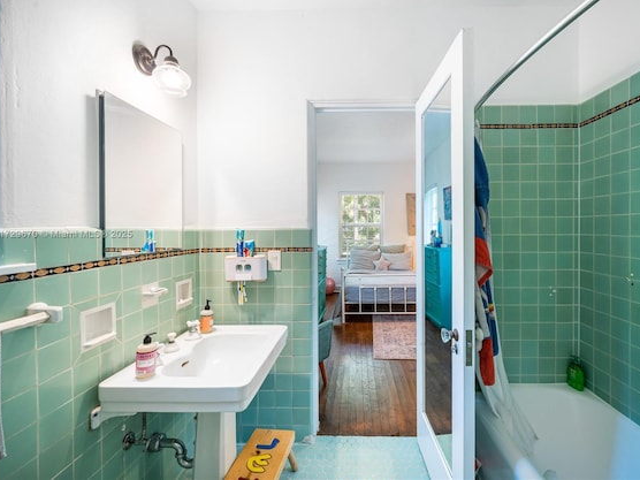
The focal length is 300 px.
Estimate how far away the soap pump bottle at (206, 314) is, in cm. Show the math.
Opposite edges: (206, 299), (205, 333)
Actual size ≈ 18.2 cm
Size in pixels = √((206 − 205)² + (333 − 299)²) = 34 px
Depth = focal length × actual size ÷ size in pixels = 300 × 18.2 ÷ 34 = 160.6 cm
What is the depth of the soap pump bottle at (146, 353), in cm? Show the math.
Opposite edges: (147, 333), (147, 379)
Actual size ≈ 17.0 cm
Size in pixels = 379 − 333 = 46 px
Depth = focal length × actual size ÷ size in pixels = 300 × 17.0 ÷ 46 = 110.9 cm
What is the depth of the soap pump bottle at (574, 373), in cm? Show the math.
Opposite edges: (576, 355), (576, 390)
Actual size ≈ 19.5 cm
Size in pixels = 390 − 355 = 35 px
Depth = focal length × actual size ÷ size in pixels = 300 × 19.5 ÷ 35 = 167.1 cm
